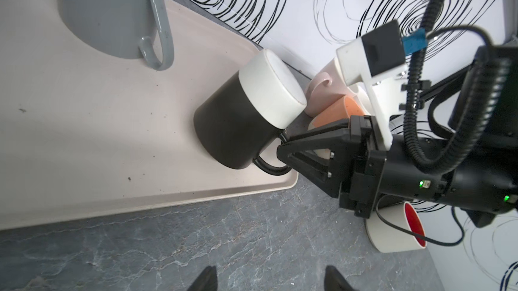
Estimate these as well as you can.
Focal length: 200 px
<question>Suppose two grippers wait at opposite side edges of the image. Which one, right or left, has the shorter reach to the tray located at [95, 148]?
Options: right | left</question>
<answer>left</answer>
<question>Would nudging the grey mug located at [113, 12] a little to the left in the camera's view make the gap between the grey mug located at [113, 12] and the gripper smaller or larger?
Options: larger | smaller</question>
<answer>larger</answer>
